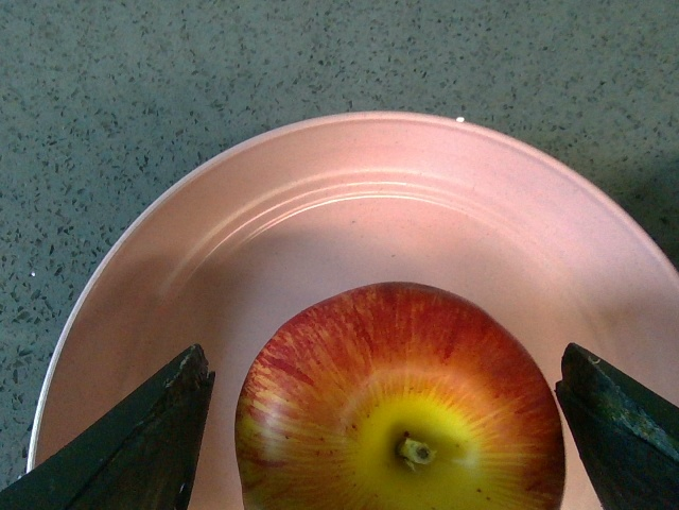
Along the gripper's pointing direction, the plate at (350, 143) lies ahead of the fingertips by 7.5 cm.
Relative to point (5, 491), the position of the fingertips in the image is higher.
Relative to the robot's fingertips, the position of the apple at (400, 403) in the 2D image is lower.
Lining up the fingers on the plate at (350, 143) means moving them 0.5 cm to the left and 3.0 cm up.
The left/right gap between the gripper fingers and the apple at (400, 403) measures 0.3 cm to the right.
